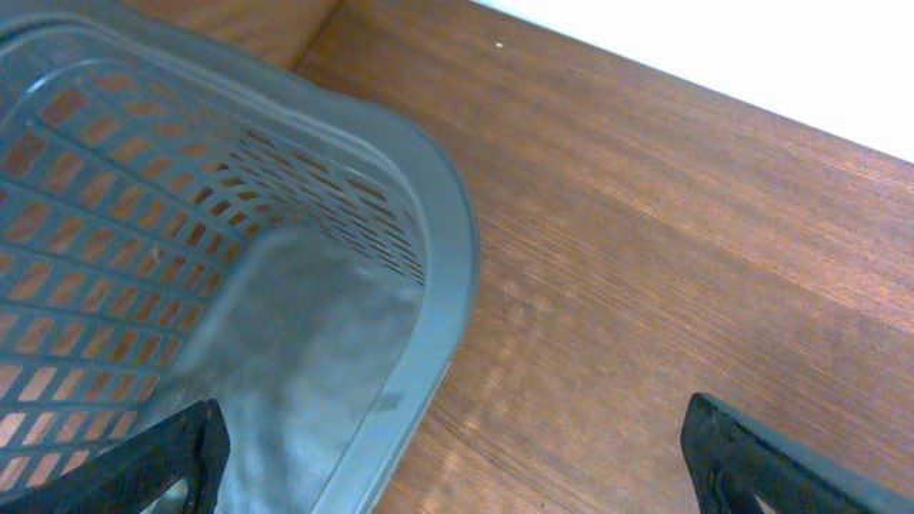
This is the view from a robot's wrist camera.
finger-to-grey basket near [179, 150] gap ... 12.9in.
